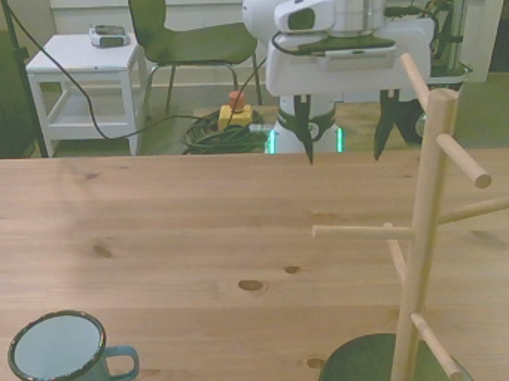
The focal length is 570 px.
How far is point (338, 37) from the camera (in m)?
0.668
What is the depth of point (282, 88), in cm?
70.6
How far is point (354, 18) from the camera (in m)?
0.640
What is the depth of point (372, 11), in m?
0.640
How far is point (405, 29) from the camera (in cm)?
67.1
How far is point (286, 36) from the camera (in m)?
0.670
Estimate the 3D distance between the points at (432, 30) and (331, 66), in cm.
12.6
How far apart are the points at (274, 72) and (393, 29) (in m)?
0.146
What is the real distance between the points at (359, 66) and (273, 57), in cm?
10.5
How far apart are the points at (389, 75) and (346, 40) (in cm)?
7.4
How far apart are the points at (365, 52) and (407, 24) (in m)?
0.056
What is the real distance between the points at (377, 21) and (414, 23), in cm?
6.0
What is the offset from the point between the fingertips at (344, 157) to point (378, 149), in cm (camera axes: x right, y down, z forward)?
4.1, -0.8, -1.8
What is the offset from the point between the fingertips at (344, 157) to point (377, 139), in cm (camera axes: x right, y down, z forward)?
3.7, -2.1, -2.5
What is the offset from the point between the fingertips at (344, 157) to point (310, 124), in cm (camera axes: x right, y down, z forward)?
-5.1, -4.0, -3.3
